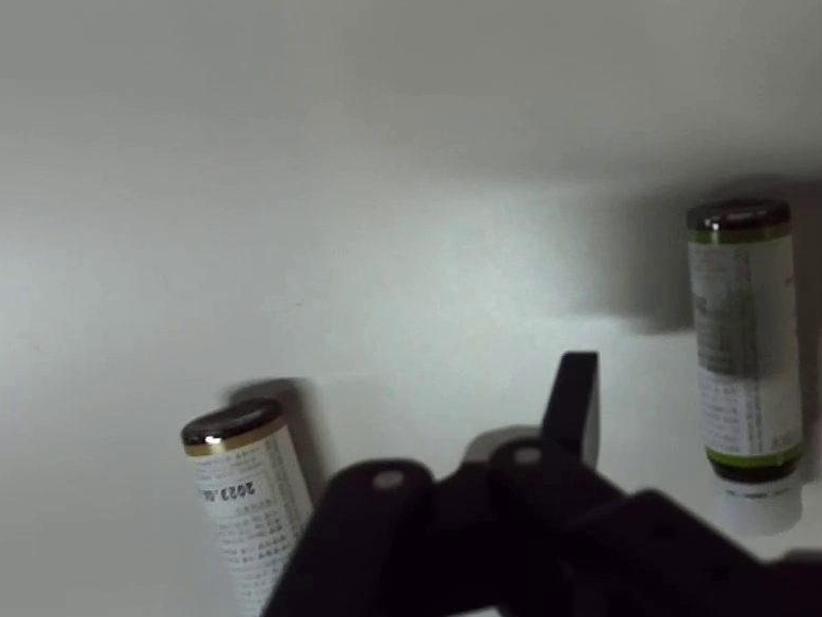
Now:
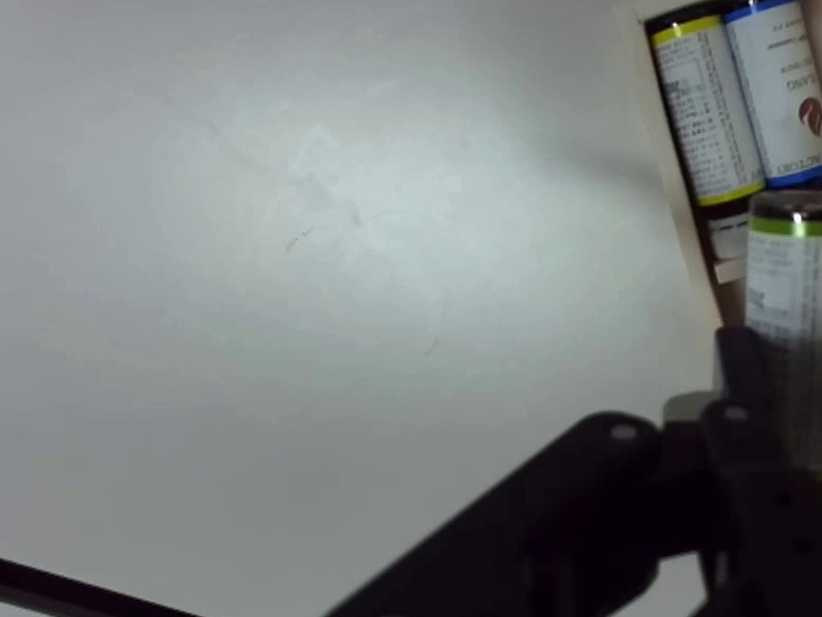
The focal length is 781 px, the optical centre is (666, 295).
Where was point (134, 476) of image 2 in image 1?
out of view
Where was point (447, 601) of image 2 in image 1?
on the gripper
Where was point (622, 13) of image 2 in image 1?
out of view
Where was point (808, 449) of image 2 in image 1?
on the gripper
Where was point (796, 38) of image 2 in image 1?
out of view
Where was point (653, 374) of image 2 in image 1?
out of view
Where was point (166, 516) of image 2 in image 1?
out of view
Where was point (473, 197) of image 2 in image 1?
out of view
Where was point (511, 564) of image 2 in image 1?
on the gripper
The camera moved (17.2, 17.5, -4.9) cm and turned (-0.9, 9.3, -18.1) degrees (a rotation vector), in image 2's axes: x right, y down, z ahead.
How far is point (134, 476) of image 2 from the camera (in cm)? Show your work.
In image 1: out of view, so can't triangulate
Depth ≈ 30.1 cm
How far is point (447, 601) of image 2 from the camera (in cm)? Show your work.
In image 1: it moves with the camera, so can't triangulate
Depth ≈ 8.6 cm
